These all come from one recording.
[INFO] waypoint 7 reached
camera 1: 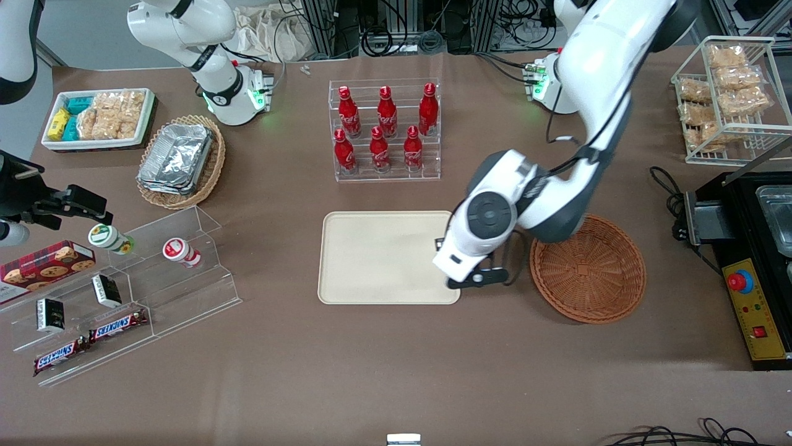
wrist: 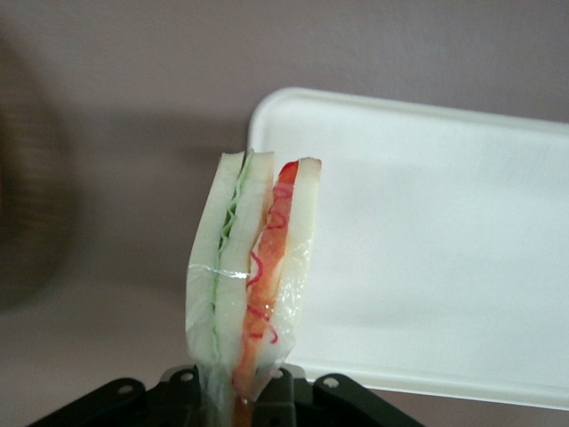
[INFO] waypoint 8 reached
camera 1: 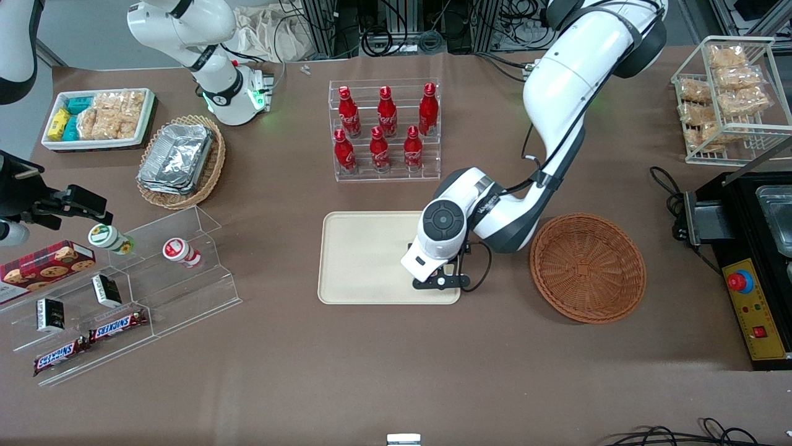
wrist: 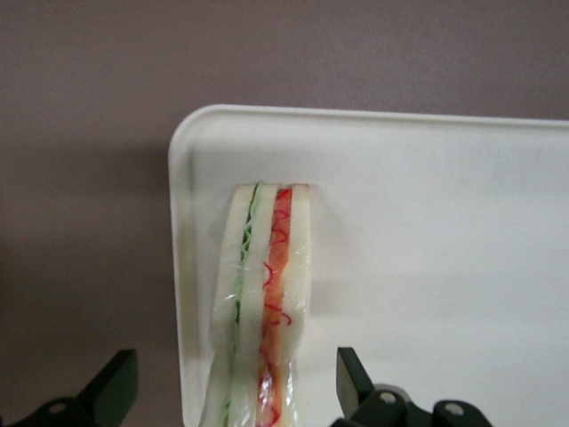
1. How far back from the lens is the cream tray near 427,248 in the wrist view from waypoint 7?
about 0.308 metres
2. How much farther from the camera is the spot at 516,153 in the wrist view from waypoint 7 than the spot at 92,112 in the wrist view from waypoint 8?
0.059 metres
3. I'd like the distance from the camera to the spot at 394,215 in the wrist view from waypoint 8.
about 0.237 metres
